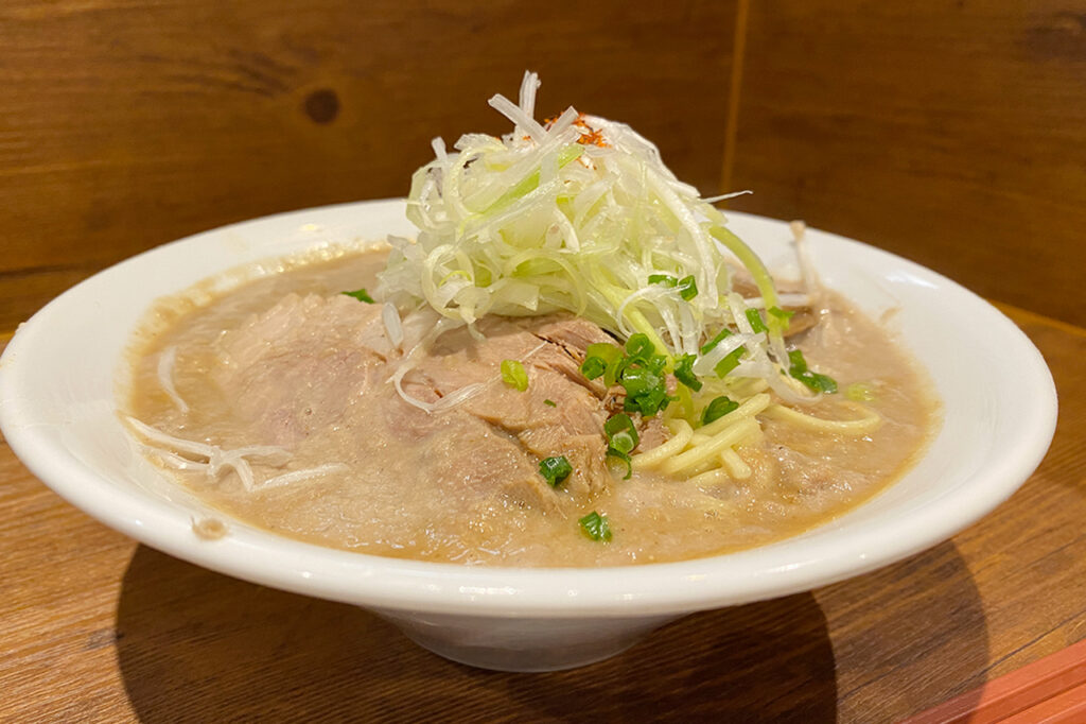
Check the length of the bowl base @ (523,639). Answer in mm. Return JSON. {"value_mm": 67}
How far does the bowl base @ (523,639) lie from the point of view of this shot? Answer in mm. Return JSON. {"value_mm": 262}
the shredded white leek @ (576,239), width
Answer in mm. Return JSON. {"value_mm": 99}
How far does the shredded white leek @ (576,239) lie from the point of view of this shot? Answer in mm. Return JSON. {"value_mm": 309}
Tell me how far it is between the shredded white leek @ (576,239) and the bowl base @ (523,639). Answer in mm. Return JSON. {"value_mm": 104}
